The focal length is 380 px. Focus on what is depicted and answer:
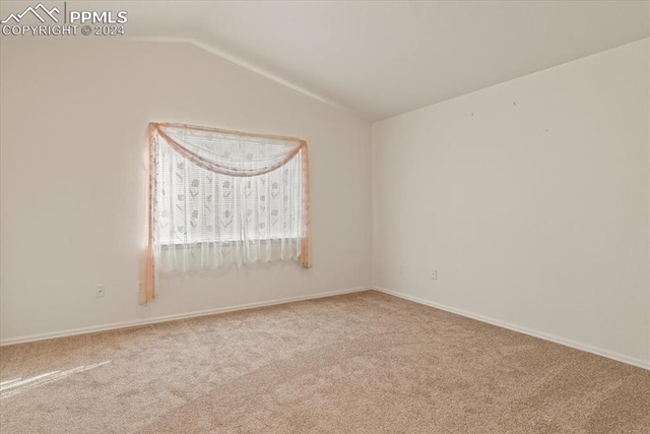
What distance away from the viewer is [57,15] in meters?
3.01

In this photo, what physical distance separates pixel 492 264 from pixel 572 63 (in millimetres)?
1824

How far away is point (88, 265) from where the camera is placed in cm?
342

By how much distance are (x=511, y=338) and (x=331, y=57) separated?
3.01 m

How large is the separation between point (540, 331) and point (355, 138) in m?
3.05

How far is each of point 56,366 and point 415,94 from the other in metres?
3.98

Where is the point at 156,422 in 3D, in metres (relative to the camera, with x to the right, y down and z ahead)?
(-0.87, 1.06, 1.95)

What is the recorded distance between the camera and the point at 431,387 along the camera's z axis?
2.31 metres

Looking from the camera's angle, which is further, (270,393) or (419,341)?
(419,341)

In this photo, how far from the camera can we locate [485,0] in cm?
251

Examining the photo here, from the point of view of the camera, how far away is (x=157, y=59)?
3.72 m

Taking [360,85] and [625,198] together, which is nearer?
[625,198]

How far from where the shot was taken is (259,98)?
4.29 meters

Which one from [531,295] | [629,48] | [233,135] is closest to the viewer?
[629,48]

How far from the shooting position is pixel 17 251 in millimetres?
3152

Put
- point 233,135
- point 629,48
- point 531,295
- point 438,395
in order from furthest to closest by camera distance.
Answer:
point 233,135 > point 531,295 > point 629,48 > point 438,395

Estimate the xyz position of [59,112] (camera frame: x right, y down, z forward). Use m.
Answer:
(-2.32, -0.91, 3.30)

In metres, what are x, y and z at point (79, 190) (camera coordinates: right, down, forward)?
(-2.19, -0.24, 3.38)

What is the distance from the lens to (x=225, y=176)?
4.03 m

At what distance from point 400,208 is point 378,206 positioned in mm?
439

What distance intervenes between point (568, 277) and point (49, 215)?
4366 mm

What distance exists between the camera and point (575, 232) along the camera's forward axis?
2980 millimetres

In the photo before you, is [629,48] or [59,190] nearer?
[629,48]
